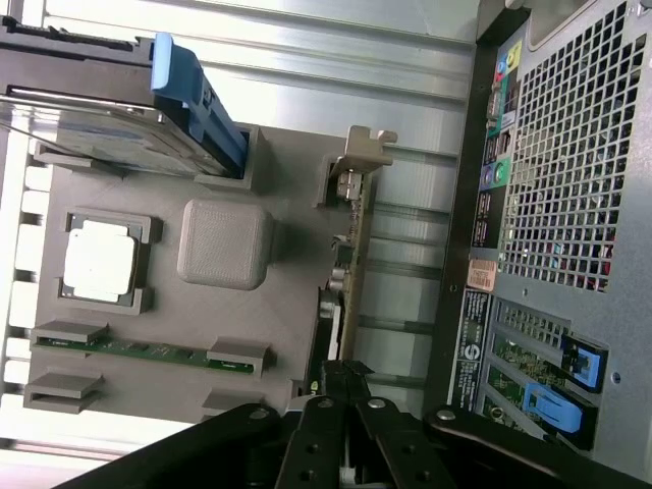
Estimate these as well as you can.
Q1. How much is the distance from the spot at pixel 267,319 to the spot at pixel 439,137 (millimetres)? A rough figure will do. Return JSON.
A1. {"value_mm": 175}

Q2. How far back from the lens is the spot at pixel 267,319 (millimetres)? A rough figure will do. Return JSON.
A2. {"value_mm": 277}

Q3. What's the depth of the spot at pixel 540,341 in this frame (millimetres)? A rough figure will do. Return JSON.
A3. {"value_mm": 184}

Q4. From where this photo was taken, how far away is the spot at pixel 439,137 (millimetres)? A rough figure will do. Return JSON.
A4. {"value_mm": 281}

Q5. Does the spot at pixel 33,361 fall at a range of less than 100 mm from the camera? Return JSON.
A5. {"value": false}

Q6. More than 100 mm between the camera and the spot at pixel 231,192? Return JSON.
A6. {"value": true}

